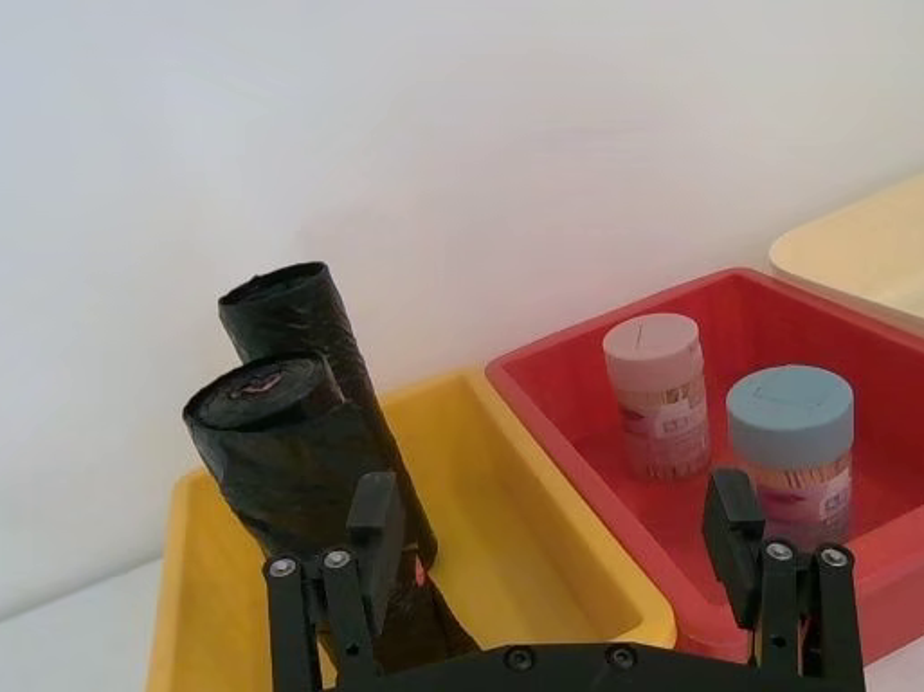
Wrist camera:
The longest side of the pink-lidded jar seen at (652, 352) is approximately 9 cm.
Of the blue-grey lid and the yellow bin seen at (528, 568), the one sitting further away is the yellow bin.
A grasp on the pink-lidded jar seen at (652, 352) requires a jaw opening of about 5 cm.
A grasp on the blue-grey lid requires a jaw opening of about 5 cm.
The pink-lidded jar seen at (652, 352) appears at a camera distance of 36 cm.
